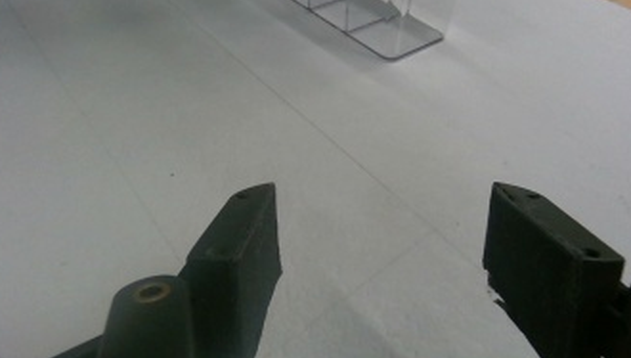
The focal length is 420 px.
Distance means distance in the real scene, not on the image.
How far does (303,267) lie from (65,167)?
12.3 cm

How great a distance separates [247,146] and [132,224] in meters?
0.064

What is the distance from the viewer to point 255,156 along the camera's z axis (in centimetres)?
20.7

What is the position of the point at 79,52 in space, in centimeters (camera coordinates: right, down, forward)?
(-14.4, -7.7, 26.6)

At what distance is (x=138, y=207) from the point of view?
0.185 metres

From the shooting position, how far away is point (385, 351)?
14.2 centimetres

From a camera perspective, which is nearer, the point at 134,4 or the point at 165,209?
the point at 165,209

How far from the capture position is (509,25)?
0.983 feet

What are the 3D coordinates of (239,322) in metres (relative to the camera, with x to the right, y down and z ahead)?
(-0.014, 0.026, 0.075)

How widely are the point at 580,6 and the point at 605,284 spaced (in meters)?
0.347

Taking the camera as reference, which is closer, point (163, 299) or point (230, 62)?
point (163, 299)

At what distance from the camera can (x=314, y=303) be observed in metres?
0.155

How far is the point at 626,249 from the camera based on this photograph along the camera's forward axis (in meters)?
0.170

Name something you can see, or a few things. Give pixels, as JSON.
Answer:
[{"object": "clear box", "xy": [371, 4]}]

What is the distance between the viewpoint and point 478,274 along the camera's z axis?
0.163m

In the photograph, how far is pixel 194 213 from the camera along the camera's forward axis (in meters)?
0.183

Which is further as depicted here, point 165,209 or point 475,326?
point 165,209

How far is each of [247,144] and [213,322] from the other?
14.5cm
